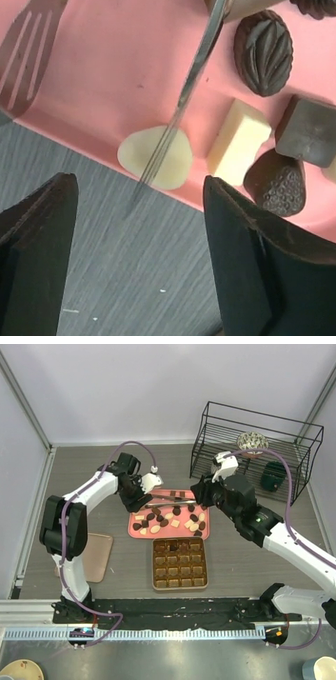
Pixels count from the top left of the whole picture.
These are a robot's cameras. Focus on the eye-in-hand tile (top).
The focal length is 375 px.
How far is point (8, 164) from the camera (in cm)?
20.4
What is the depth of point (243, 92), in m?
0.172
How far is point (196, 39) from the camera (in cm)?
16.3
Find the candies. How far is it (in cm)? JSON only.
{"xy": [264, 51], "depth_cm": 14.9}
